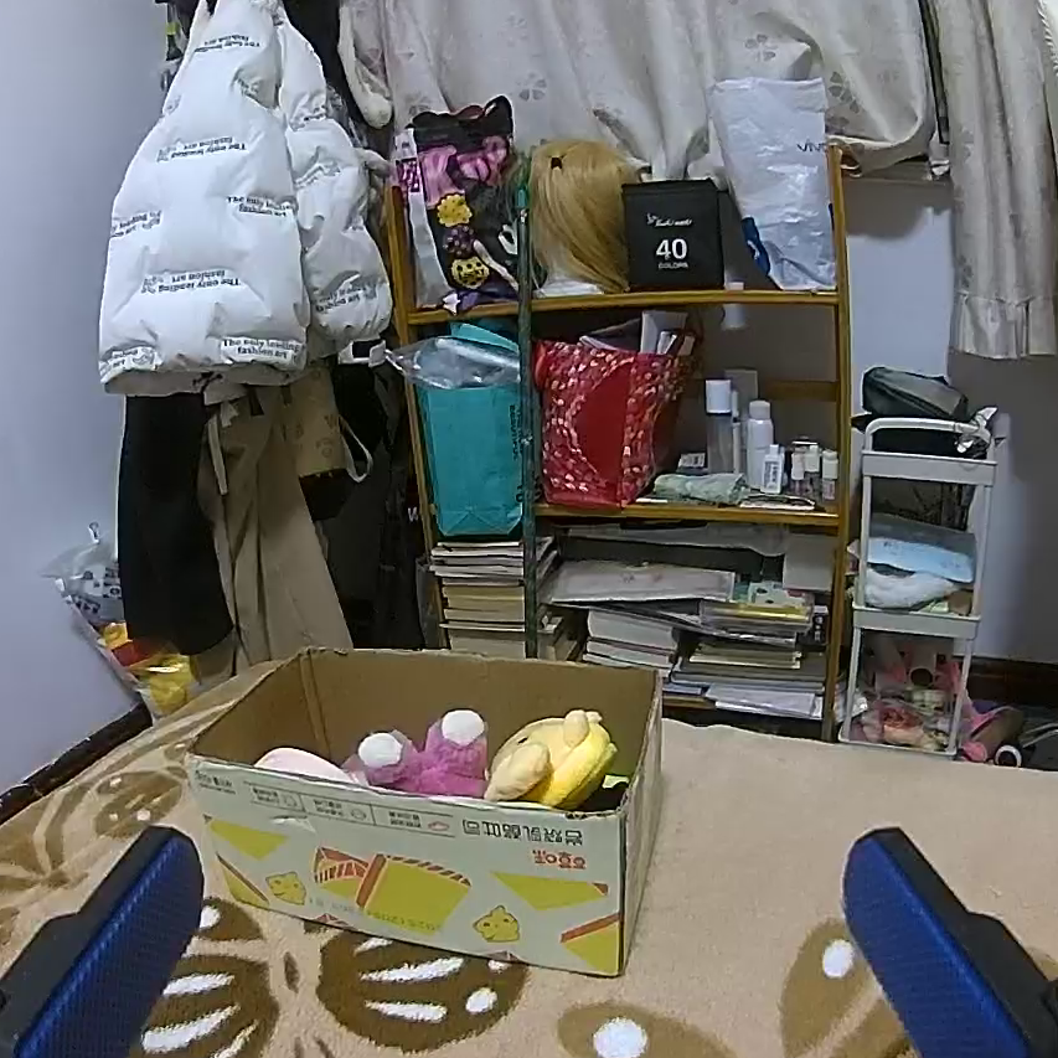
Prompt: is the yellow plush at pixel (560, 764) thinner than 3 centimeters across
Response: nope

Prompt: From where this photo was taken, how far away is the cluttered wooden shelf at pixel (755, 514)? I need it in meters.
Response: ~1.096 meters

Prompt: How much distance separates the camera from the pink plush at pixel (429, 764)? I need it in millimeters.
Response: ~361 millimeters

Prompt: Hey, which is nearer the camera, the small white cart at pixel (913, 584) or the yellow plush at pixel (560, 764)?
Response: the yellow plush

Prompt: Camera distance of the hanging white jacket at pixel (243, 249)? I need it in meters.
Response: ~0.893 meters

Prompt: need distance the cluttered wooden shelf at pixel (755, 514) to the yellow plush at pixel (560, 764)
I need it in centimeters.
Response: ~84.7 centimeters

